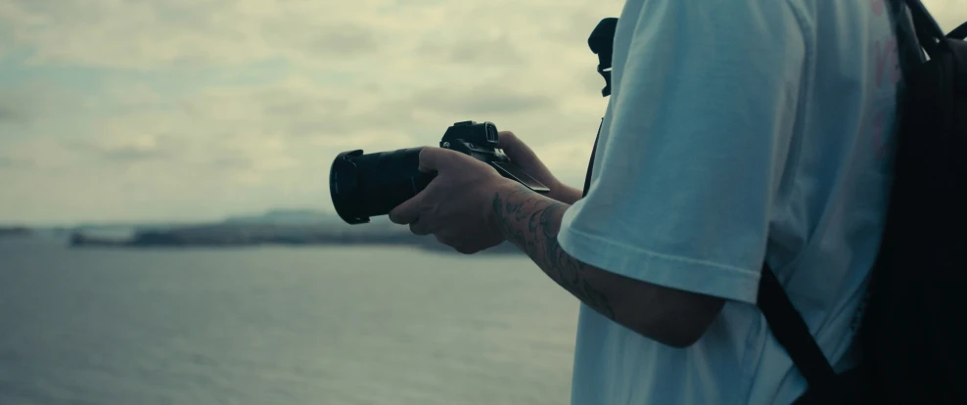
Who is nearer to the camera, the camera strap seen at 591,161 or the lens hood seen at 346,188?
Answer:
camera strap
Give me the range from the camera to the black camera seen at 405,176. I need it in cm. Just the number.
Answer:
143.0
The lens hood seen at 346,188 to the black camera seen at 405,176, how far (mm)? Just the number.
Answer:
123
